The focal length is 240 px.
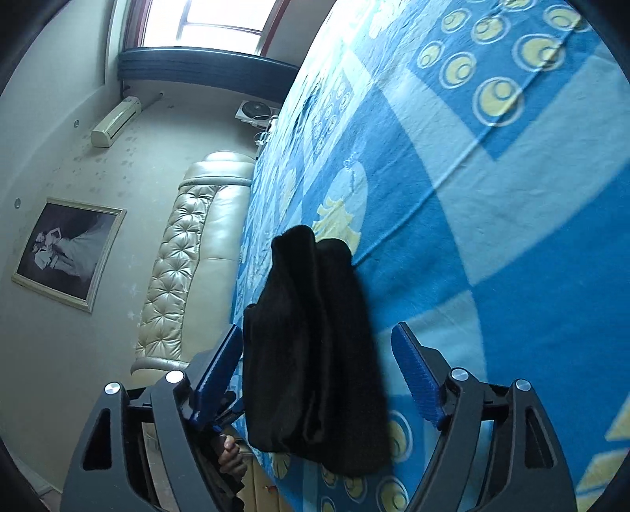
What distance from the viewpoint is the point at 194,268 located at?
123.5 cm

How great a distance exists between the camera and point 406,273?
0.14 meters

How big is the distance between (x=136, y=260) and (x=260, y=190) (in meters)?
1.05

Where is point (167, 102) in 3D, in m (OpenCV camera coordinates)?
(-1.969, -2.104, 2.158)

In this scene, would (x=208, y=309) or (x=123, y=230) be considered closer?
(x=208, y=309)

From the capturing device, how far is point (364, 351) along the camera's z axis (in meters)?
0.14

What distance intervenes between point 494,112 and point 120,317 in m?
1.77

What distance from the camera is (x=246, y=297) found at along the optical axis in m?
0.88

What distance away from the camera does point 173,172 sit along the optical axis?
1.76 meters

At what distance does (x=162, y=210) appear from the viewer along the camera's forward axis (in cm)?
158.1

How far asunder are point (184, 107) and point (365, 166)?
3.23 m

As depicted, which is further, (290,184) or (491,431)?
(290,184)

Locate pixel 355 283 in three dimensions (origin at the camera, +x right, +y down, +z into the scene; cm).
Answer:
(2.8, 1.5, 17.7)

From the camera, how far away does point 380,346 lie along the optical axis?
0.15 m

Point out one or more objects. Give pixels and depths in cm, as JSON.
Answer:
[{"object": "tufted headboard", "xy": [185, 272], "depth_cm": 121.8}]

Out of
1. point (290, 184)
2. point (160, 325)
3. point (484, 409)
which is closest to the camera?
point (484, 409)

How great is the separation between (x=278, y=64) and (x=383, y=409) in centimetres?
304.7

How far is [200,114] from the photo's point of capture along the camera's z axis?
7.351ft
